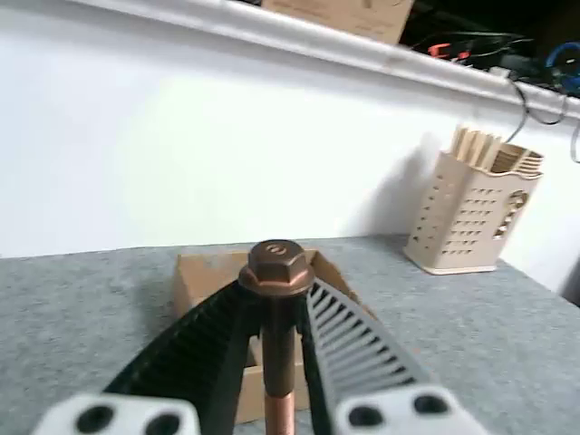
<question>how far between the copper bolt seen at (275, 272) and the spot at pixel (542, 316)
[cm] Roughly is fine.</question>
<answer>~58 cm</answer>
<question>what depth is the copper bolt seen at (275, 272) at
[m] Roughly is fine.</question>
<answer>~0.11 m</answer>
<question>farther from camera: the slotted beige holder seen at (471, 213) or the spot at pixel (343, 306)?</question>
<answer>The slotted beige holder seen at (471, 213)</answer>
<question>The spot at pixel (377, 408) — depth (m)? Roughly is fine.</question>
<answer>~0.07 m</answer>
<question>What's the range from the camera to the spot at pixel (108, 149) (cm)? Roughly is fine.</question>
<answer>~42 cm</answer>
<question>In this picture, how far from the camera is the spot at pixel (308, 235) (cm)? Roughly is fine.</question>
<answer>~61 cm</answer>
